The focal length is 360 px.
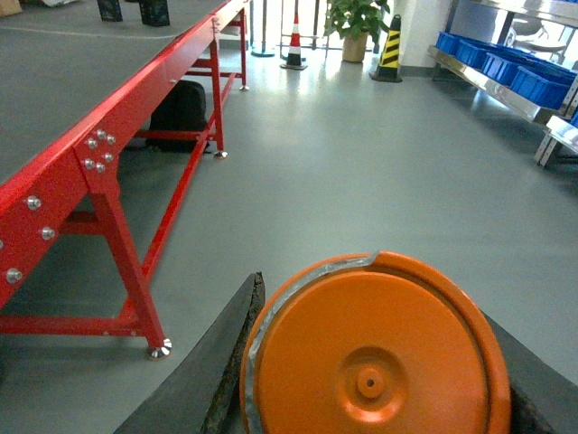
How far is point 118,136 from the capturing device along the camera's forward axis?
0.797 m

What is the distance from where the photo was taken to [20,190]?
0.505 meters

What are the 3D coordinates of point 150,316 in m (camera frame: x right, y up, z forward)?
(-0.422, -0.270, 1.061)

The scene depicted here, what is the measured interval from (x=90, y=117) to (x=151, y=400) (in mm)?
777

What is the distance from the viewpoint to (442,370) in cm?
6.3

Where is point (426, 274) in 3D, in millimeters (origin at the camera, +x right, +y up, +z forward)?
(24, -9, 65)

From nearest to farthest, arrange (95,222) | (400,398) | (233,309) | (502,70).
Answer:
(400,398), (233,309), (95,222), (502,70)

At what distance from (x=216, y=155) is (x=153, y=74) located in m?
1.355

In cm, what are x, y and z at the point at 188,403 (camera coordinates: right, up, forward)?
(-1.8, -3.0, 6.0)

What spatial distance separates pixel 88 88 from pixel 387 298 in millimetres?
950

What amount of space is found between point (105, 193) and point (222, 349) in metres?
0.776

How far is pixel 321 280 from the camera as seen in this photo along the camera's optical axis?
0.214ft

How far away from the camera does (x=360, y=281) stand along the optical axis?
0.065 metres

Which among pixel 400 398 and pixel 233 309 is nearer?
pixel 400 398

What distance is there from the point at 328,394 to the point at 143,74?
106.8 cm

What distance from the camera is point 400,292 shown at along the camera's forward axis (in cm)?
6.5

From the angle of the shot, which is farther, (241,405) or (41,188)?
(41,188)

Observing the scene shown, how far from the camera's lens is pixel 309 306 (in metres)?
0.065

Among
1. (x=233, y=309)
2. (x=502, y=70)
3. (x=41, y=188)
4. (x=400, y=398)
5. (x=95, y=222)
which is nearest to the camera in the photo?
(x=400, y=398)

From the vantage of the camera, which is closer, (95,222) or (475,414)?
(475,414)

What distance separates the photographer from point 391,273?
0.066 m

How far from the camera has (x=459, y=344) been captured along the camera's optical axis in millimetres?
64
